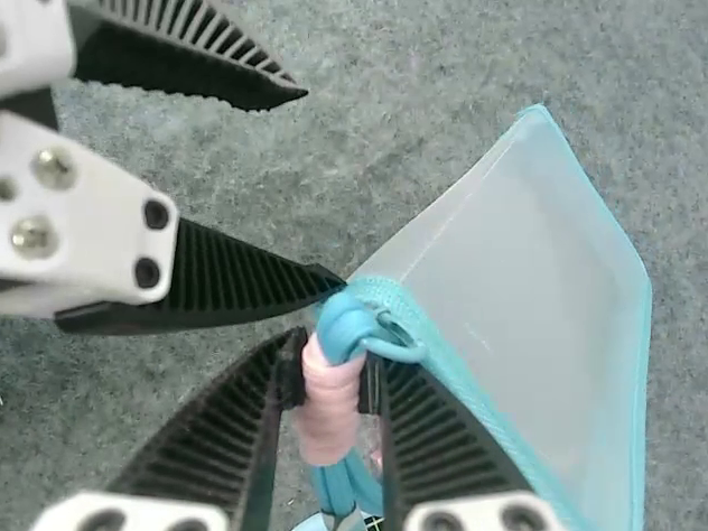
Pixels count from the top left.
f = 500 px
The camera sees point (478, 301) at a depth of 10.5 inches.
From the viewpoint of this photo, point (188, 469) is 3.3 inches away.
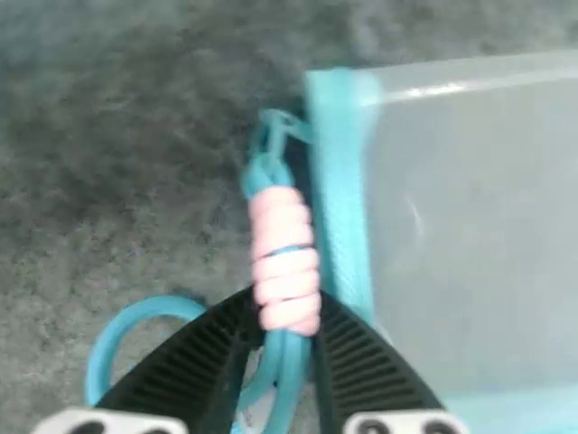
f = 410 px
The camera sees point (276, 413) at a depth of 4.4 inches.
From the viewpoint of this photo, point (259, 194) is 4.7 inches away.
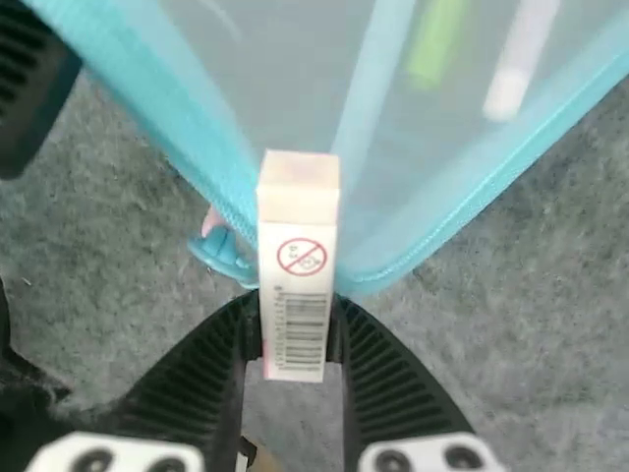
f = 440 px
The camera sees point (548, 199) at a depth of 7.8 inches.
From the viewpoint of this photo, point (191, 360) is 3.8 inches away.
